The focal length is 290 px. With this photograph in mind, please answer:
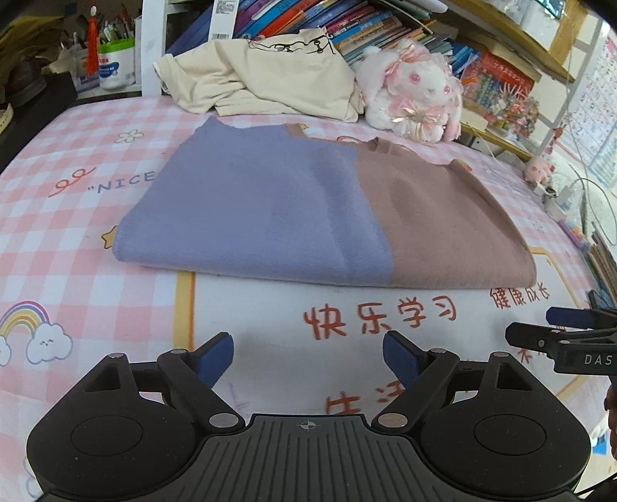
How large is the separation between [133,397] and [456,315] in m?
0.242

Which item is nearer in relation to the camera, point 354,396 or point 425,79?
point 354,396

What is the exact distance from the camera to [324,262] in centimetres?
19.7

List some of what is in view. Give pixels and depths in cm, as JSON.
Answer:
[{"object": "crumpled cream garment", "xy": [269, 77], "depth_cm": 38.2}, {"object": "two-tone sweater", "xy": [324, 216], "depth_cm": 22.4}, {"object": "pink checked table cover", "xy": [77, 239], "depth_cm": 18.7}]

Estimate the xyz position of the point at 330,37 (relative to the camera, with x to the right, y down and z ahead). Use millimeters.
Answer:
(40, -430, 417)

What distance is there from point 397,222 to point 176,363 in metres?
0.210

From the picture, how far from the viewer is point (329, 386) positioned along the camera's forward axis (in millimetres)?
169

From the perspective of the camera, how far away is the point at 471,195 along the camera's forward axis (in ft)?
1.027

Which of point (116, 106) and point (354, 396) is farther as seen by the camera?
point (116, 106)

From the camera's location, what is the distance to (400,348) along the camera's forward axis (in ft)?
0.392

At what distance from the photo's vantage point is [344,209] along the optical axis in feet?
0.774

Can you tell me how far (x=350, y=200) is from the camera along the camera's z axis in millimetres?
246

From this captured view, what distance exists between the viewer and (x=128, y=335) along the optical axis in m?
0.156

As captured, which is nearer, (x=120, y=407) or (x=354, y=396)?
(x=120, y=407)

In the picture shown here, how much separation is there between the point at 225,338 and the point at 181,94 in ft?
1.304

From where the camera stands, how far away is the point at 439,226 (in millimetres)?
255

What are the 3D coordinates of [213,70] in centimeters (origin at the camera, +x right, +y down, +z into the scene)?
(-14.9, -30.4, 35.5)

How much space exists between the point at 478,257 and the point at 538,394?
0.214 metres
